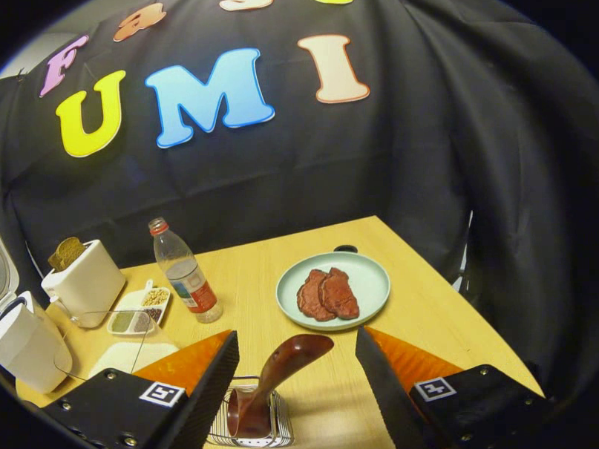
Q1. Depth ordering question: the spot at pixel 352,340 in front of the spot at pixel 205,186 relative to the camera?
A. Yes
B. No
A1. A

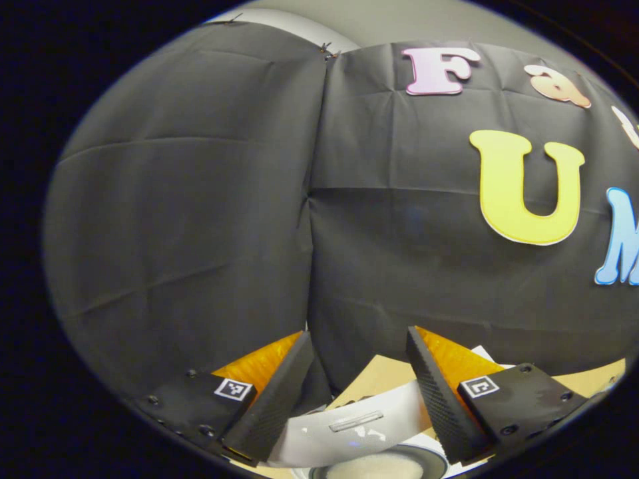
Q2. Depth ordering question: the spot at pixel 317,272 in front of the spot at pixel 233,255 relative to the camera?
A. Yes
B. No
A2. B

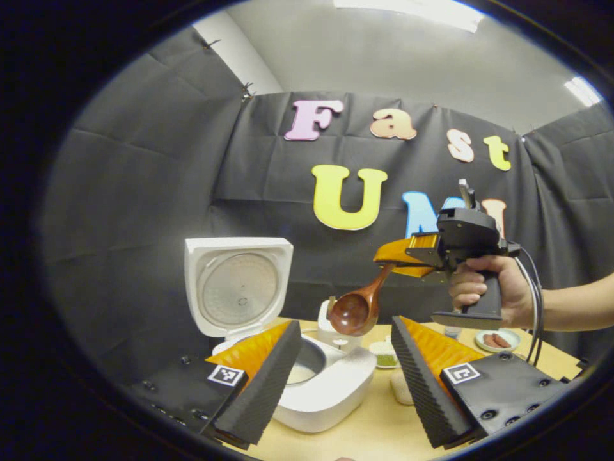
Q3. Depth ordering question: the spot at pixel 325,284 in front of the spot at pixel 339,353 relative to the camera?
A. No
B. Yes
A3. A

